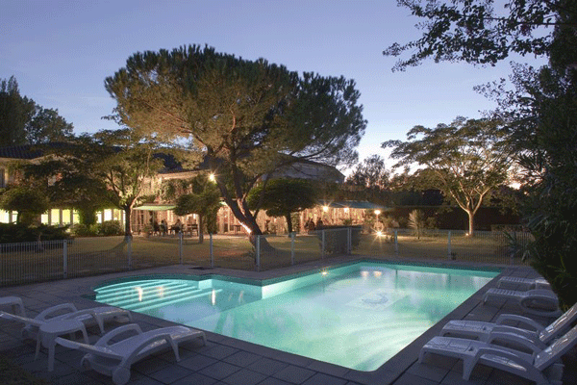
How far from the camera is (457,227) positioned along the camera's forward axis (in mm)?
26875

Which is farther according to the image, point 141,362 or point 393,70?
point 393,70

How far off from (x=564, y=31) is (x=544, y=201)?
96.7 inches

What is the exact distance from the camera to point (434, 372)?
4.37 meters

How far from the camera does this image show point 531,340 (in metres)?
4.62

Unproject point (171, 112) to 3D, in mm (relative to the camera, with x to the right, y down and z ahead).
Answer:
(-3790, -2604, 13141)

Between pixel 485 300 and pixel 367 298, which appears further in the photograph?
pixel 367 298

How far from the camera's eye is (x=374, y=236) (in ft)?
51.9

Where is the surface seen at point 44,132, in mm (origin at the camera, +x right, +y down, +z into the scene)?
(-26194, -6458, 43531)

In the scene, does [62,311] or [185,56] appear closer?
[62,311]

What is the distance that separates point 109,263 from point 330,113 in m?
8.66

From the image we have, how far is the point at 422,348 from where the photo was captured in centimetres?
461

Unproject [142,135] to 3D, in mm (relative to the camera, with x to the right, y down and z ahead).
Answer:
(-5273, -2071, 14664)

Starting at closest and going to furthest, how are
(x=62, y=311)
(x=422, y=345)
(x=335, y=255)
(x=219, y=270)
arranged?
(x=422, y=345)
(x=62, y=311)
(x=219, y=270)
(x=335, y=255)

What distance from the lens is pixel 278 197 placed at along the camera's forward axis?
65.0ft

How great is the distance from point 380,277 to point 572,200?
9.57 meters

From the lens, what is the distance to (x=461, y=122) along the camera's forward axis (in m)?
20.9

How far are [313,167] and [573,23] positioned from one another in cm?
1263

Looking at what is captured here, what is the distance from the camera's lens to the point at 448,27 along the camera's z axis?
5.22 metres

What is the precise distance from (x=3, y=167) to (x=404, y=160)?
1018 inches

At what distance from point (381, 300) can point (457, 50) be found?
6.53m

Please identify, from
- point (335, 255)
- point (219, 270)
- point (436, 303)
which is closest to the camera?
point (436, 303)

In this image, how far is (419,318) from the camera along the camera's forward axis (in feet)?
27.7
